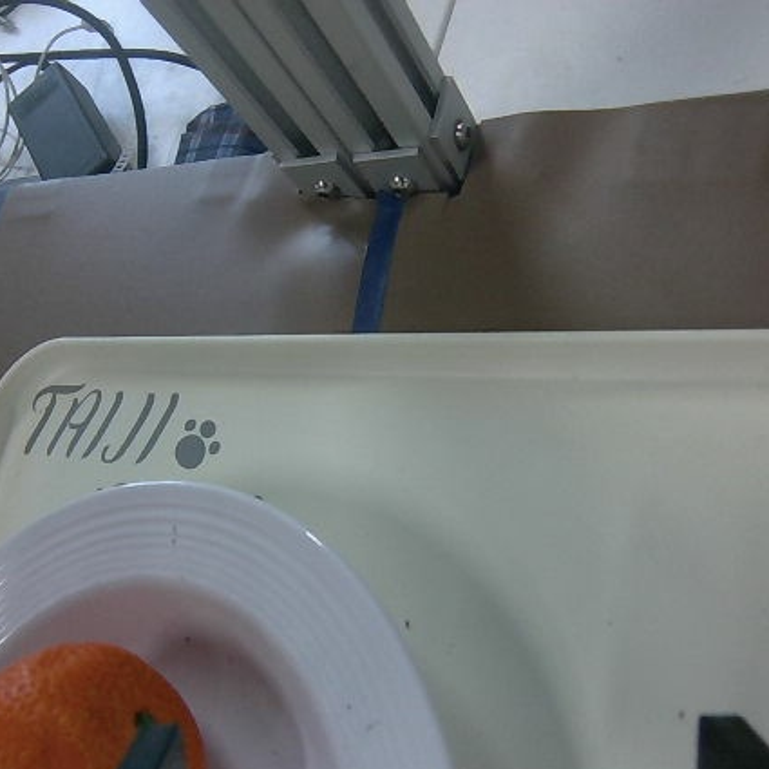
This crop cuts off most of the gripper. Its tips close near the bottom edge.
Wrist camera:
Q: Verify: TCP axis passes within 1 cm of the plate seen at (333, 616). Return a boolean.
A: False
